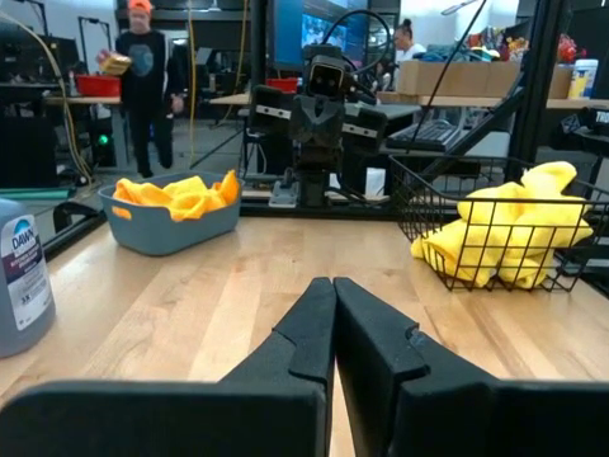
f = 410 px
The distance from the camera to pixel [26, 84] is 386.3 cm.
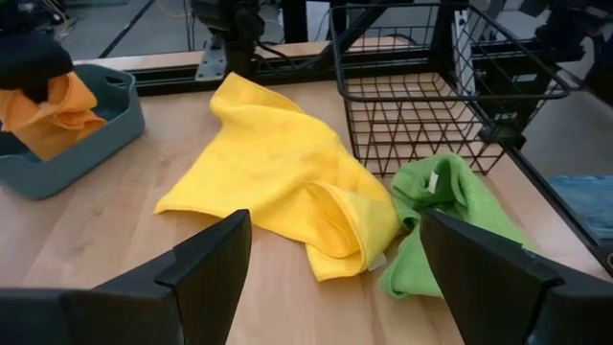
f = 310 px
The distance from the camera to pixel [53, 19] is 338.4 cm.
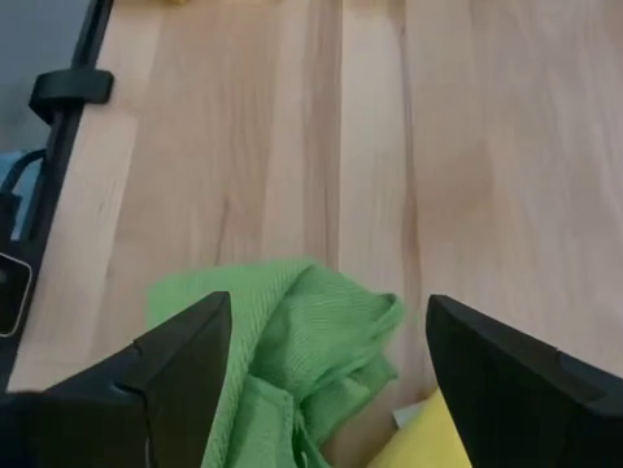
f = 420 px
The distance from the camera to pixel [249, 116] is 28.5 cm.
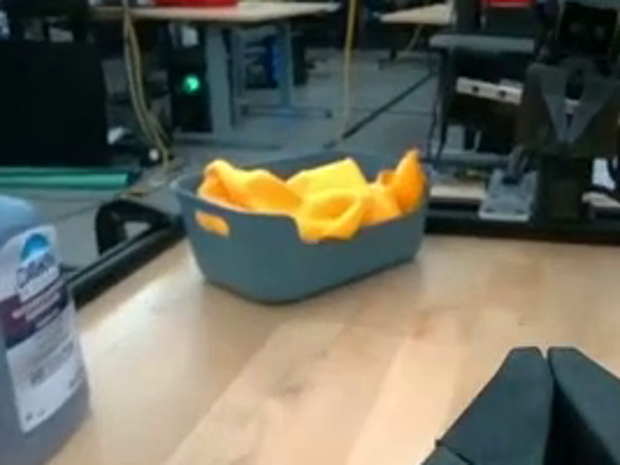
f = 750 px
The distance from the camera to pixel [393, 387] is 48.2 cm.
